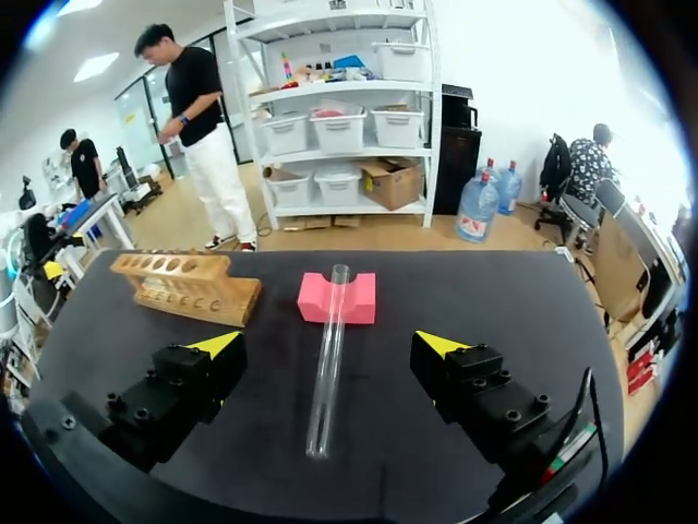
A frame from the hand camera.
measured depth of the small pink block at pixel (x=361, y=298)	0.22 meters.
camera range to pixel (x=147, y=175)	2.71 meters.
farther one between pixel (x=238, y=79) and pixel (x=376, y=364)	Pixel (x=238, y=79).
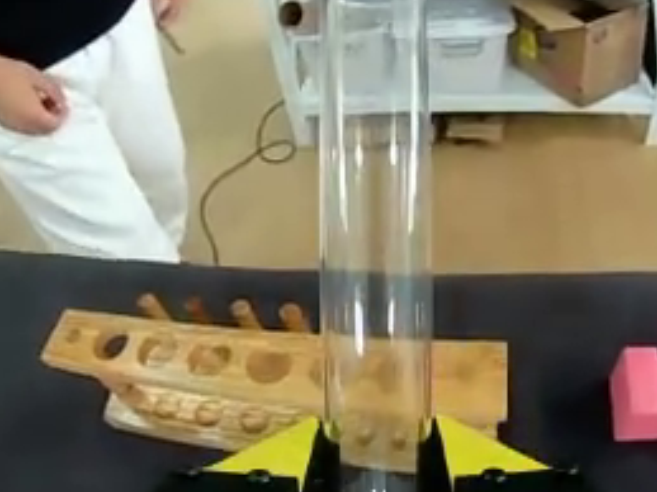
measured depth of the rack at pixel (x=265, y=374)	0.24 meters.
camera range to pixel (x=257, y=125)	1.92 meters.
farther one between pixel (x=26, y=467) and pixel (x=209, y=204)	Pixel (x=209, y=204).
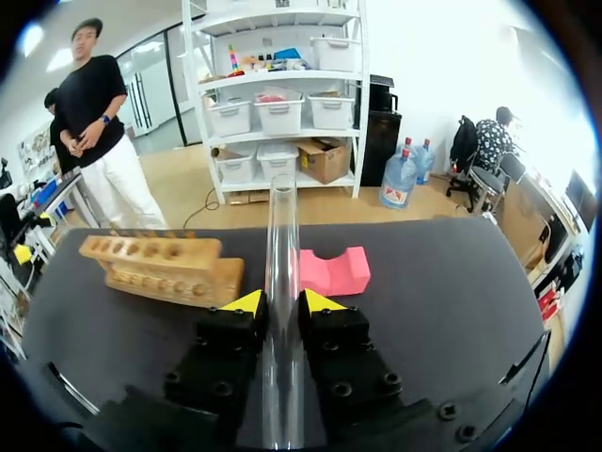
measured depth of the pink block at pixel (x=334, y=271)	0.22 meters.
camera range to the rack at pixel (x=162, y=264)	0.15 meters.
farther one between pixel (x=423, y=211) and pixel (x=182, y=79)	Pixel (x=182, y=79).
